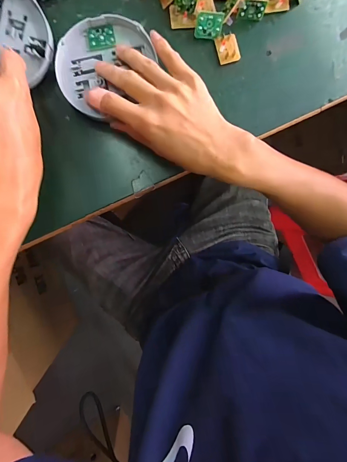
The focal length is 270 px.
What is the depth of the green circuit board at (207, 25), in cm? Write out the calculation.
Edge pixels: (195, 25), (222, 25)
Real size: about 3.0 cm
Apparent size = 222 - 195 = 27 px
Distance = focal length * real size / apparent size = 270 * 3.0 / 27 = 30.0 cm
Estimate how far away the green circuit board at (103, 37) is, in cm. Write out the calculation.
Edge pixels: (87, 40), (114, 35)
Real size: about 2.9 cm
Apparent size = sqrt((114 - 87)^2 + (40 - 35)^2) = 27 px
Distance = focal length * real size / apparent size = 270 * 2.9 / 27 = 29.0 cm
